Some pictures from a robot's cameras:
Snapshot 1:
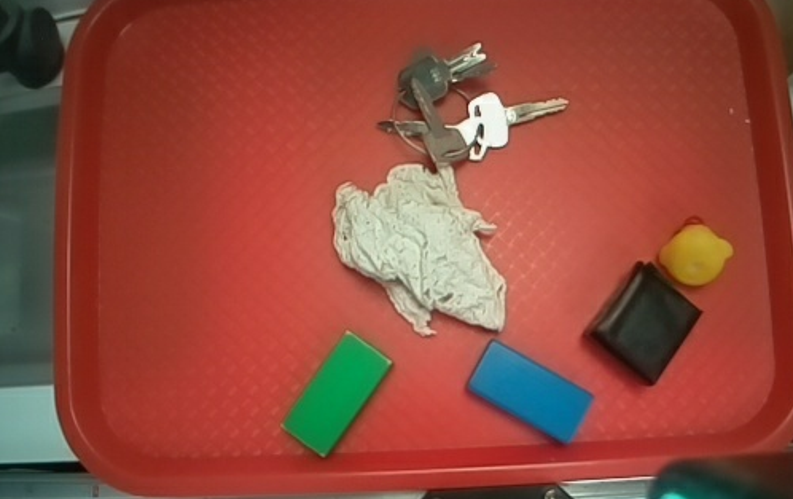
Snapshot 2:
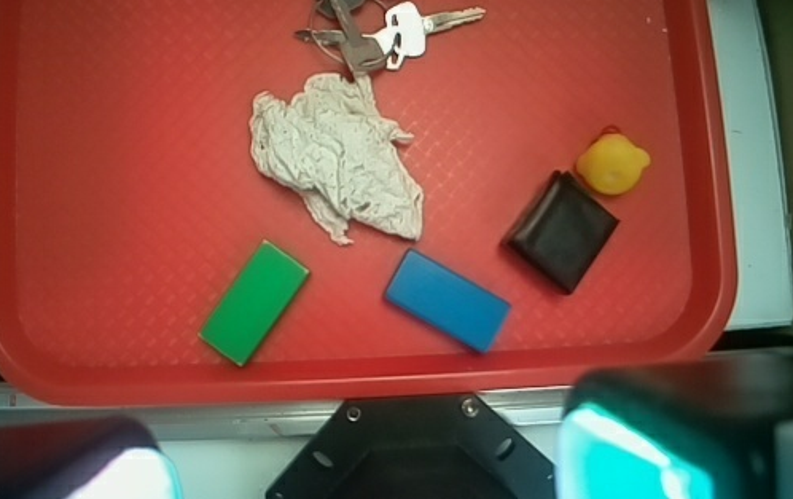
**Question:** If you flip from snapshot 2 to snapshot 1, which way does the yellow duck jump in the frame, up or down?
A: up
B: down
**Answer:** B: down

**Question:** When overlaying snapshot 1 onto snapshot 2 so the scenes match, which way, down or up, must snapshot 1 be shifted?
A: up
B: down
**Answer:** A: up

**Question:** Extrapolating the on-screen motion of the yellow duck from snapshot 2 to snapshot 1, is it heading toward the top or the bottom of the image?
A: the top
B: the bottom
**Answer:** B: the bottom

